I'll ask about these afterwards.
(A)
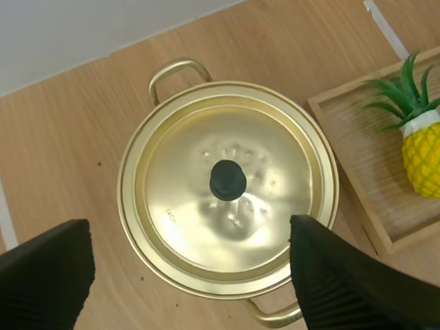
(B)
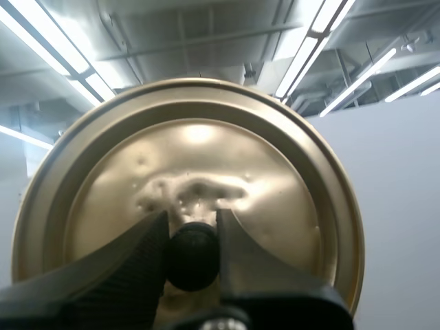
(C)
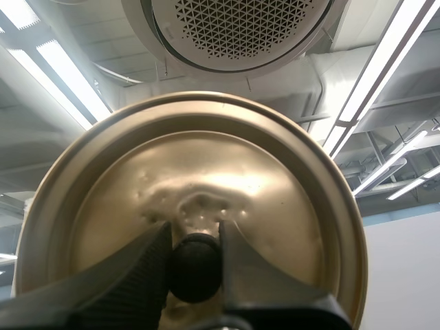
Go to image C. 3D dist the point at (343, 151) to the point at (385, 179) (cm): 155
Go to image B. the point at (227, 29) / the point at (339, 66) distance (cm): 234
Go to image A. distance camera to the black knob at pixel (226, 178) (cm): 25
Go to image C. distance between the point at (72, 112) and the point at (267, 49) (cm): 125
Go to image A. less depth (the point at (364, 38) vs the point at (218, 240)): point at (218, 240)
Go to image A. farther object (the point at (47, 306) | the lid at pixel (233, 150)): lid at pixel (233, 150)
